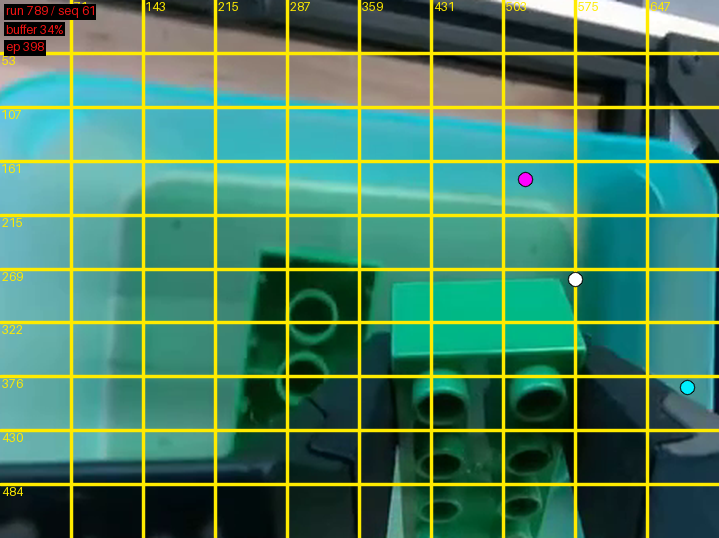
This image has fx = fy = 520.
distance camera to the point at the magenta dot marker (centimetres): 18.3
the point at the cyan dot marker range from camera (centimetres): 15.4
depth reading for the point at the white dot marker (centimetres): 19.9
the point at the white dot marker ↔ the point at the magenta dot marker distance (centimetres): 4.8
